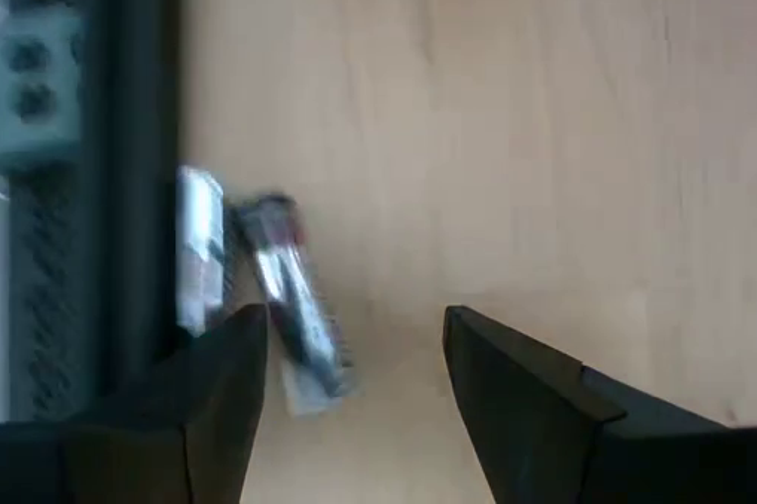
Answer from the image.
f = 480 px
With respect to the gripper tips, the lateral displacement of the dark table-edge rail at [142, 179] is 4.9 centimetres left.
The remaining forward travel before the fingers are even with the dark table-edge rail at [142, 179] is 0.5 centimetres.
